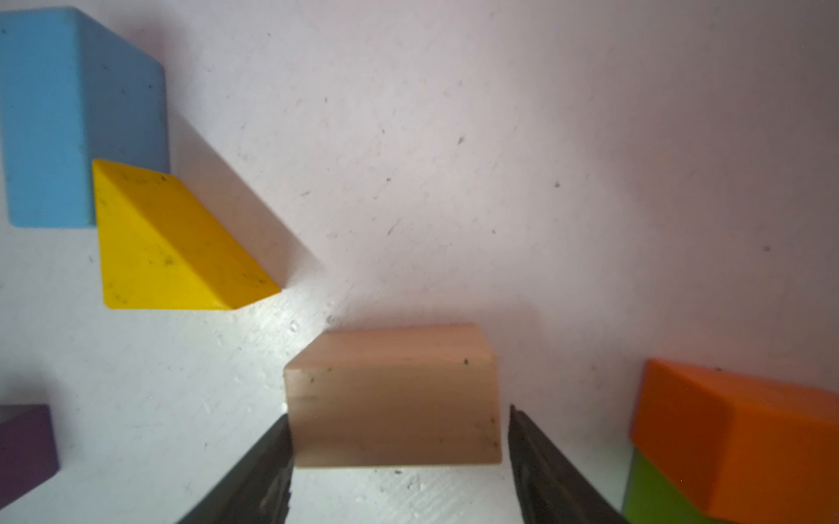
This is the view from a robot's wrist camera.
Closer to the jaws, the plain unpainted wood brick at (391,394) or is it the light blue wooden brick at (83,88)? the plain unpainted wood brick
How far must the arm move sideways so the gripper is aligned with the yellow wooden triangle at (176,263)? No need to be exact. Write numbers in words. left by sixty-nine millimetres
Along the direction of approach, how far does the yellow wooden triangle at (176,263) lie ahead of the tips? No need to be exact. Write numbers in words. fifteen millimetres
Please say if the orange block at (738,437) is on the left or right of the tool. right
